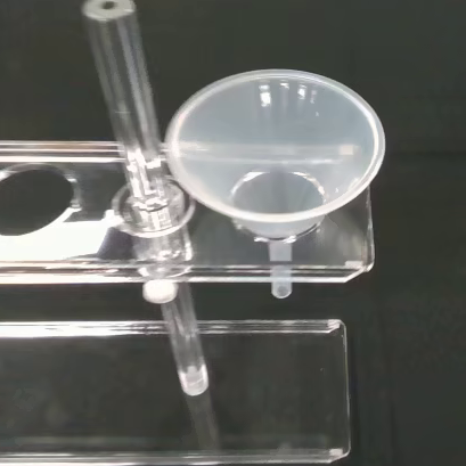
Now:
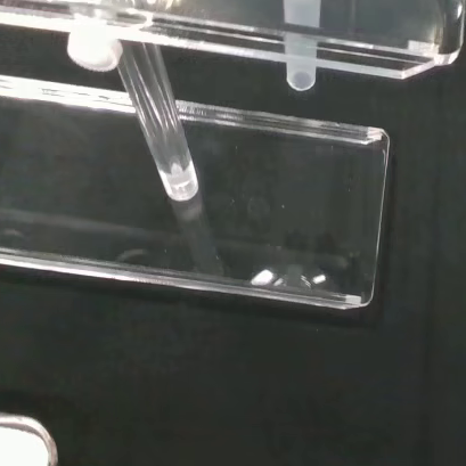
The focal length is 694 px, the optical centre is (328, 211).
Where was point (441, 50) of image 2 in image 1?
[364, 263]
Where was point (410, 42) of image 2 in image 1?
[347, 262]
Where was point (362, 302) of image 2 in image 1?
[343, 453]
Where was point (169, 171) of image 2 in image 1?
[186, 372]
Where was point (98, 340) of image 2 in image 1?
out of view
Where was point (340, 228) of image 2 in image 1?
[318, 399]
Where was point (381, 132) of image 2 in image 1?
[338, 322]
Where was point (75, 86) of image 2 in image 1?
[108, 321]
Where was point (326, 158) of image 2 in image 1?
[300, 348]
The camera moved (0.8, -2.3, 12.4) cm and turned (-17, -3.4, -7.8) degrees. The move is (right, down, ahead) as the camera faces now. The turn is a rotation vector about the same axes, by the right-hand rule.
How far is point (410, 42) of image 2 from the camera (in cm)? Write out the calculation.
In image 1: (347, 262)
Lens distortion: small
With the camera's turn undone = (347, 262) rotated by (17, 3.4, 7.8) degrees = (396, 59)
Disparity in y = 59 - 42 = 17 px
Pixels from centre = 59 - 211 = -152 px
Depth = (focal length * move down - pixels from centre * move ahead) / disparity = (694 * (-2.3) - (-152) * 12.4) / 17 = (-1596.2 - (-1884.8)) / 17 = 288.6 / 17 = 17.0 cm
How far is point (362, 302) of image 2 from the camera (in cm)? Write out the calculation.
In image 1: (343, 453)
Lens distortion: small
With the camera's turn undone = (343, 453) rotated by (17, 3.4, 7.8) degrees = (365, 241)
Disparity in y = 241 - 302 = -61 px
Pixels from centre = 241 - 211 = 30 px
Depth = (focal length * move down - pixels from centre * move ahead) / disparity = (694 * (-2.3) - 30 * 12.4) / (-61) = (-1596.2 - 372) / (-61) = -1968.2 / (-61) = 32.3 cm
